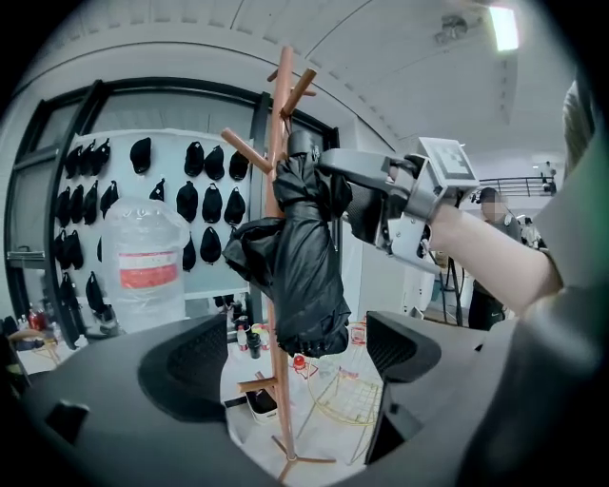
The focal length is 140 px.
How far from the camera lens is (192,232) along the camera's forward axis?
0.83 meters

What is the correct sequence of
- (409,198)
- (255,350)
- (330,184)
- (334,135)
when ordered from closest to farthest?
(409,198)
(330,184)
(255,350)
(334,135)

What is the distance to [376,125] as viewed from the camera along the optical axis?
1.49 meters

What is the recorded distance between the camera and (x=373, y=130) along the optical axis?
5.034 feet

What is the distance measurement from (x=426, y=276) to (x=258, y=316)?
6.394 feet

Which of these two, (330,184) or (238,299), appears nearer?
(330,184)

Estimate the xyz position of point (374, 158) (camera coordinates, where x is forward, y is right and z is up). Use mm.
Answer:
(128, 75, 90)

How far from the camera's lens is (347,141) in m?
1.40

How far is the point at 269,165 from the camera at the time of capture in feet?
0.65

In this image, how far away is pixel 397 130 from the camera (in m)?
1.65

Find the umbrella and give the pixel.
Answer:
(304, 267)

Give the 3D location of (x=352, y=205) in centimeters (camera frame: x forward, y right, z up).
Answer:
(19.1, 6.9, 5.3)

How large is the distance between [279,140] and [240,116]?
4.581 feet

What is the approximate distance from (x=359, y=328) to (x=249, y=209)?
1.24 m

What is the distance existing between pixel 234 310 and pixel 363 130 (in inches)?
90.62

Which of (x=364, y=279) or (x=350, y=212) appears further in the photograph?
(x=364, y=279)

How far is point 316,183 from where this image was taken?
0.17m

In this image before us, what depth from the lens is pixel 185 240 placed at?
371 mm
